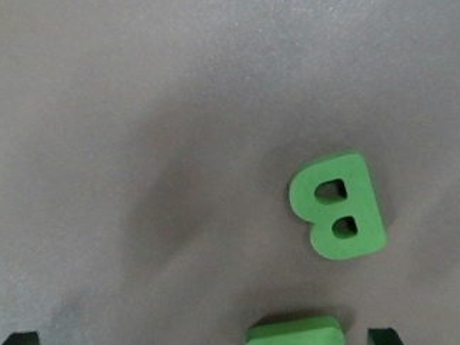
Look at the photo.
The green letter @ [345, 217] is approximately 2.3 cm in width.
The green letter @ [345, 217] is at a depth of 17.3 cm.
